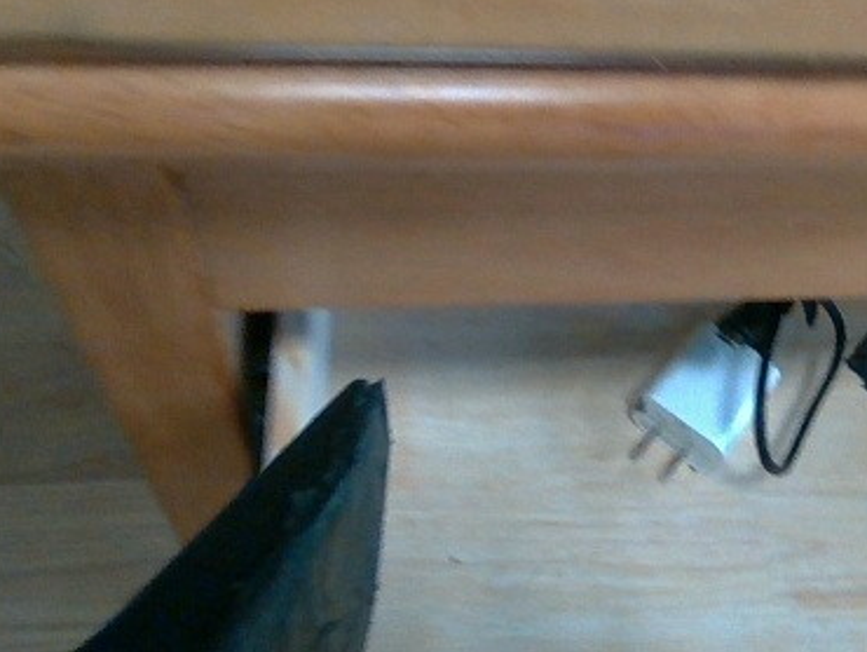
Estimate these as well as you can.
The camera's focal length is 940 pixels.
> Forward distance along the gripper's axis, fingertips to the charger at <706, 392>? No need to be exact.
Roughly 20 cm
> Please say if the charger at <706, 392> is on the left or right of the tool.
Right
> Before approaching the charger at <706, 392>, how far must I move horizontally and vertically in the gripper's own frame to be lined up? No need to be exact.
6 cm right and 16 cm down
